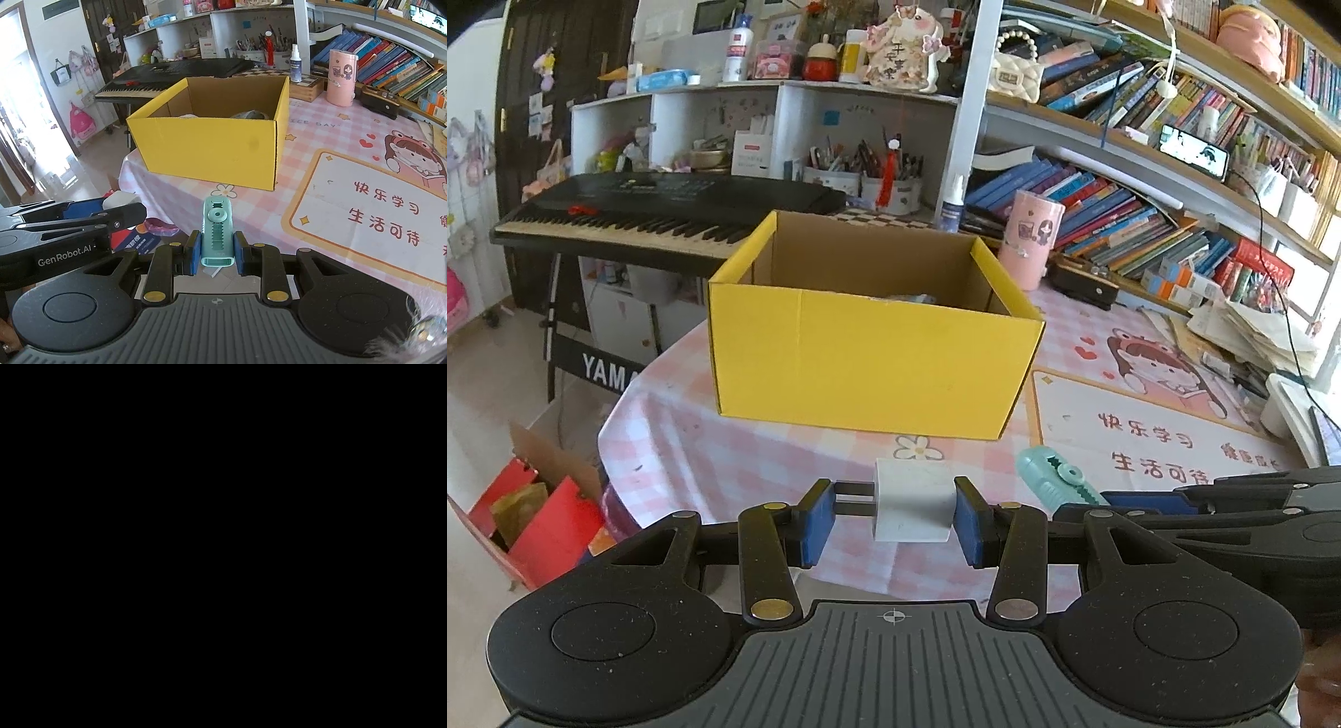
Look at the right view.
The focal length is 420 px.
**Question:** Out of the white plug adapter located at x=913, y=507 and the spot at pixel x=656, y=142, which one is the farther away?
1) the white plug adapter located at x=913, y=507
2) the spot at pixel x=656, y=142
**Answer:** 2) the spot at pixel x=656, y=142

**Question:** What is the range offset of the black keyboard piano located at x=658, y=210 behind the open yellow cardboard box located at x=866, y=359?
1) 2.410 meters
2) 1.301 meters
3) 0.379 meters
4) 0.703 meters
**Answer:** 3) 0.379 meters

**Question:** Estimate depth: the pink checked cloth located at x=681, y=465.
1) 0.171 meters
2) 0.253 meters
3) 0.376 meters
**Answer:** 3) 0.376 meters

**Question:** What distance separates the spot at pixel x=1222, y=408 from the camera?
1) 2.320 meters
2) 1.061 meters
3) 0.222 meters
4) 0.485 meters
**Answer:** 4) 0.485 meters

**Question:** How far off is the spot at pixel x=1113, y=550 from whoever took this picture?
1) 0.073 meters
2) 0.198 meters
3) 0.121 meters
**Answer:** 1) 0.073 meters

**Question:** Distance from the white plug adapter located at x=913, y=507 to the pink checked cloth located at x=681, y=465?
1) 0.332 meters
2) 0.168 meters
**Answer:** 1) 0.332 meters

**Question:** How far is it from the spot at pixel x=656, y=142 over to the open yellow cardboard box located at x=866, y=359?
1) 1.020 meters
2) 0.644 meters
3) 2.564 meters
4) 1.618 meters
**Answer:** 1) 1.020 meters

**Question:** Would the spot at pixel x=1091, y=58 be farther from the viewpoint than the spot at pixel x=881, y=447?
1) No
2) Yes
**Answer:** 2) Yes

